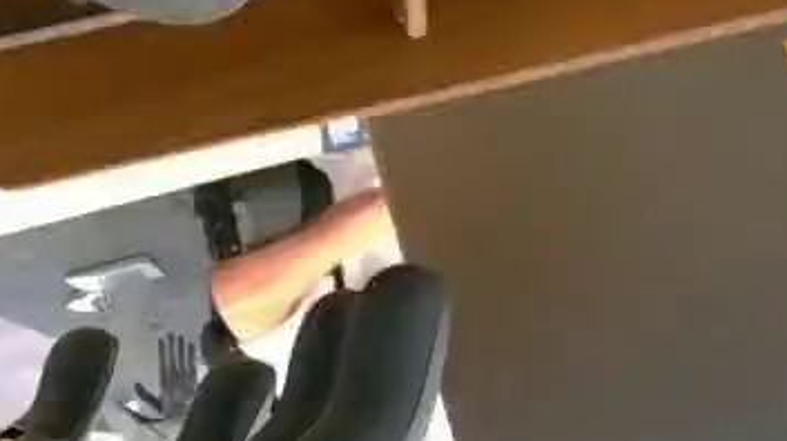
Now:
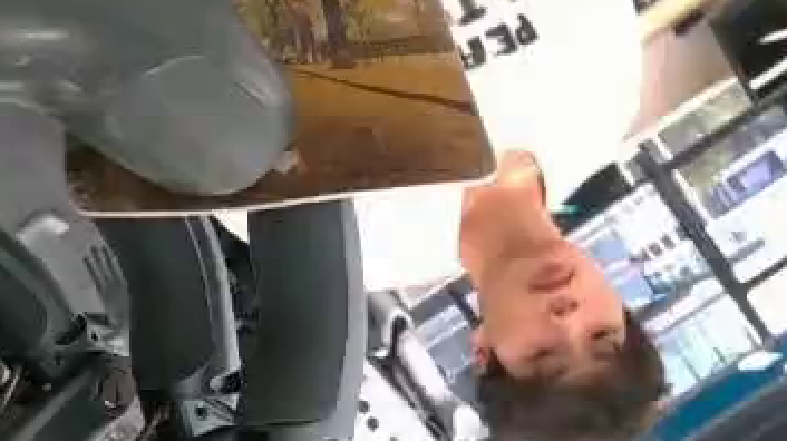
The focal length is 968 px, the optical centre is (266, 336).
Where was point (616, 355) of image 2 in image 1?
out of view
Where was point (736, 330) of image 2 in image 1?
out of view
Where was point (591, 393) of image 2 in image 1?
out of view
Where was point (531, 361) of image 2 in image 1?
out of view
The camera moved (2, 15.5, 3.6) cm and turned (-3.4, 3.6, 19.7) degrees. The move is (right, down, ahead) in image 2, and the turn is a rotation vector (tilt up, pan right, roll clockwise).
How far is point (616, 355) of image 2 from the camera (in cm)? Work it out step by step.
Match in image 1: out of view, so can't triangulate
Depth by eye ≈ 100.8 cm
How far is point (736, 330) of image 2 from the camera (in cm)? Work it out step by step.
Match in image 1: out of view, so can't triangulate
Depth by eye ≈ 569.4 cm
